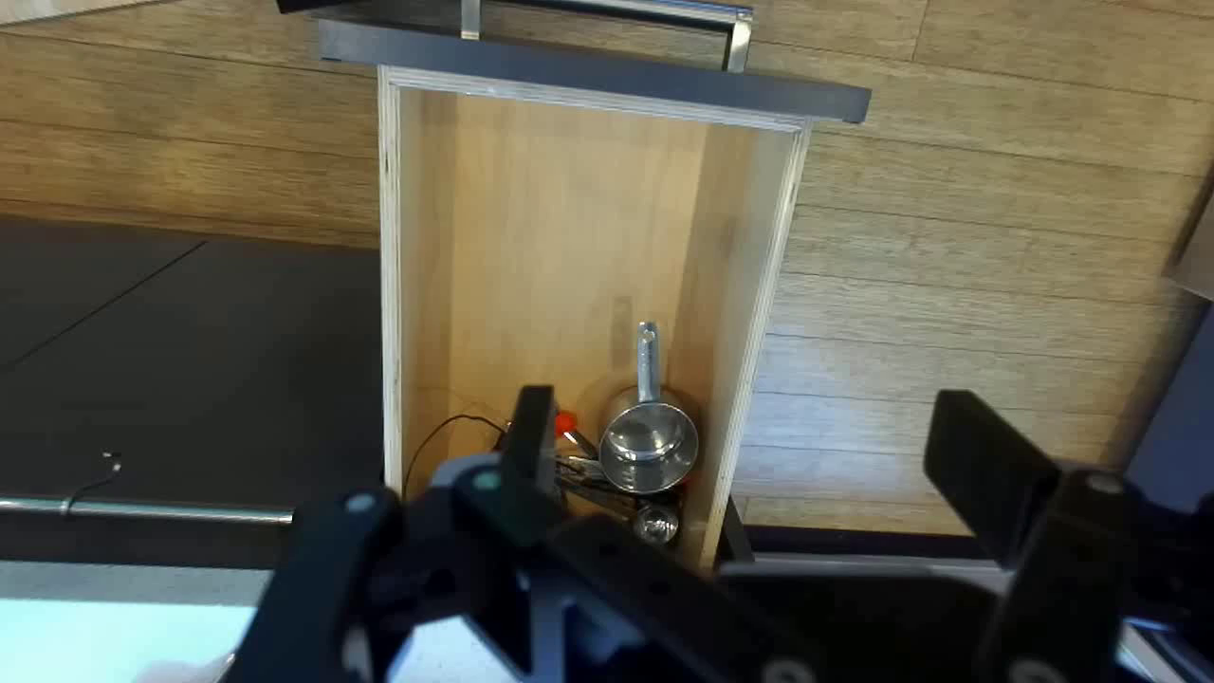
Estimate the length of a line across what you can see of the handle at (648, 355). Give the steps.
True size ≈ 6.5 cm
Opposite edges: (648, 322), (648, 401)
Size in pixels = 401 - 322 = 79 px
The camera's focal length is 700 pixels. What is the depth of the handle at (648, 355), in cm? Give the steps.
Distance = focal length × true size / size in pixels = 700 × 6.5 / 79 = 57.6 cm
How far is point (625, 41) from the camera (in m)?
1.109
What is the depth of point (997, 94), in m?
1.238
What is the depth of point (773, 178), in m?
0.471
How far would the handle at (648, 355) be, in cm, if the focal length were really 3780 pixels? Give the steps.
Distance = focal length × true size / size in pixels = 3780 × 6.5 / 79 = 311.0 cm
